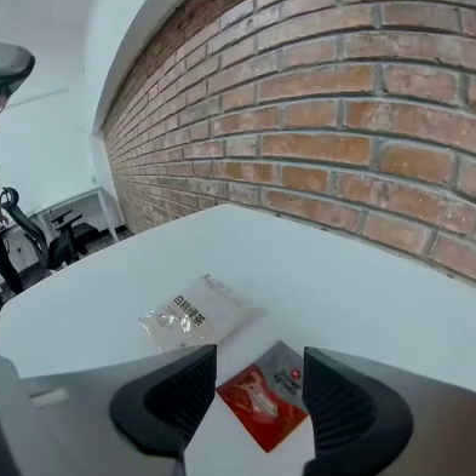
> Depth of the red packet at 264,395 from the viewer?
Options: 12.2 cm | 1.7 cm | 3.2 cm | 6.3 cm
12.2 cm
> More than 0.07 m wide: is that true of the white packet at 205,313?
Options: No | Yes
Yes
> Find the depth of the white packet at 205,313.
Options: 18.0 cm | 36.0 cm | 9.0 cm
18.0 cm
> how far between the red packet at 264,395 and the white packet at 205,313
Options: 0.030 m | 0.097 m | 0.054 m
0.097 m
